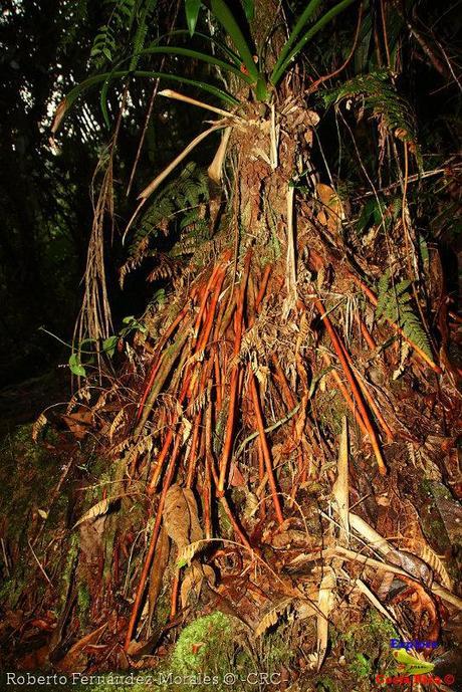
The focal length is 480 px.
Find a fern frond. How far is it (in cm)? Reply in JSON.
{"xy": [379, 101], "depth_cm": 134.8}
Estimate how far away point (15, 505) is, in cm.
165.9
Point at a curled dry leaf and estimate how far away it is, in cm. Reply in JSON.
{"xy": [324, 613], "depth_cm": 113.1}
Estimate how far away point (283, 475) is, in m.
1.367
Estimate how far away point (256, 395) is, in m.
1.359
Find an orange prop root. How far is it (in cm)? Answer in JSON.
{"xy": [353, 387], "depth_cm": 134.8}
